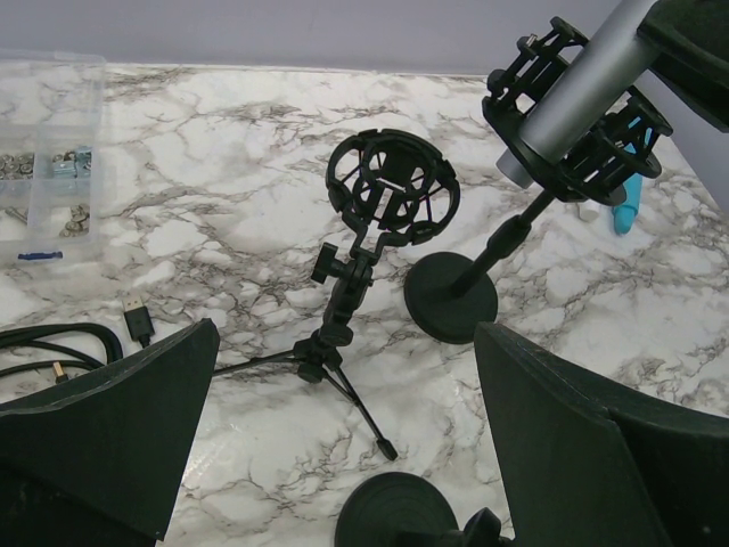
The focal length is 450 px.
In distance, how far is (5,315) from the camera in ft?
1.238

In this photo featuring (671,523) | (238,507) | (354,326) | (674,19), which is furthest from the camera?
(354,326)

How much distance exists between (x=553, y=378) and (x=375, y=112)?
1.901ft

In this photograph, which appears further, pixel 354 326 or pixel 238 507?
pixel 354 326

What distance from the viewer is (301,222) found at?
0.501m

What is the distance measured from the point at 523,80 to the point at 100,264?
0.393m

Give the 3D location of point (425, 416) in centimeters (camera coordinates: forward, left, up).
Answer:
(43.7, -5.7, -13.5)

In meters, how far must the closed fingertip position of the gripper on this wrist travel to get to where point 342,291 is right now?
0.124

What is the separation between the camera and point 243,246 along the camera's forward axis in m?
0.468

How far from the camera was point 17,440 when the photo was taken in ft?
0.210

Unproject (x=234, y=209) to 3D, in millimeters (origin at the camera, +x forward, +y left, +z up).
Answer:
(485, 145, 76)

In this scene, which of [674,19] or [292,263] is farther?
[292,263]

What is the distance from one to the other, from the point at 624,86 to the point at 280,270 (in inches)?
13.32

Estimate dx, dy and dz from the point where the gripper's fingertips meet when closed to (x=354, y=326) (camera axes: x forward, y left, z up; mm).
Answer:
(311, 7, -30)

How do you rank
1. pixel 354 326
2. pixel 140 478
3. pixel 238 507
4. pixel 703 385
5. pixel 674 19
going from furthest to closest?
pixel 703 385, pixel 354 326, pixel 238 507, pixel 674 19, pixel 140 478

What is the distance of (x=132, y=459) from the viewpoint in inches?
3.75

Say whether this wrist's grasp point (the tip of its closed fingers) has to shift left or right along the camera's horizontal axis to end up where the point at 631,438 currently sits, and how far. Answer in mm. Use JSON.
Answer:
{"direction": "right", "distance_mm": 45}

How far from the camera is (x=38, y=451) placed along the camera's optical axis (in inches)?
2.66

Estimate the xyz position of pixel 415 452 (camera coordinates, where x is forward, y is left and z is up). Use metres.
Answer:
(0.418, -0.045, -0.163)

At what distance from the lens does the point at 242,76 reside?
580 mm

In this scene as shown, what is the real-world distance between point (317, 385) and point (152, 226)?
0.763ft

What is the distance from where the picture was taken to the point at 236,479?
0.368 meters

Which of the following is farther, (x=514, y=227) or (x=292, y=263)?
(x=292, y=263)

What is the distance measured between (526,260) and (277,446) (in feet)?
1.225

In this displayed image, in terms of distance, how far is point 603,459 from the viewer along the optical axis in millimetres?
71

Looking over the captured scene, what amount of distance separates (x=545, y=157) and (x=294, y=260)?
292 mm

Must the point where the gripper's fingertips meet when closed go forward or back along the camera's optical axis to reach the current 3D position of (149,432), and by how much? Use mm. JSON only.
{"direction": "back", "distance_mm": 46}
